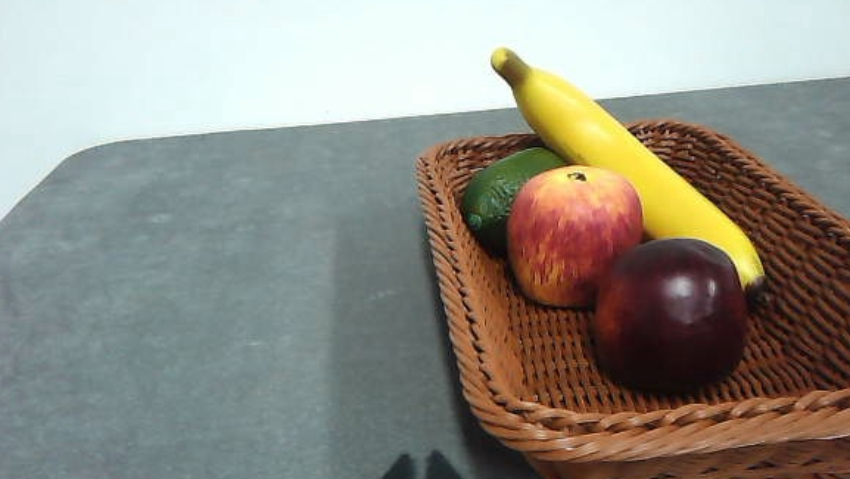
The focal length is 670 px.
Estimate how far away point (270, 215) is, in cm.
51.4
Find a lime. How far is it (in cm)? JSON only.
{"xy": [507, 192], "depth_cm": 38.5}
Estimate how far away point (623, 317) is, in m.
0.279
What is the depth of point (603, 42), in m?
0.688
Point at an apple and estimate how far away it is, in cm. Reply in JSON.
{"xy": [573, 232], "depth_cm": 32.3}
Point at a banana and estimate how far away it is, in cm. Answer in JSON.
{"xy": [625, 161], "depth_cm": 38.9}
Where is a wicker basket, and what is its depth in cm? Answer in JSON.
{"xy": [647, 435], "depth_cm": 20.8}
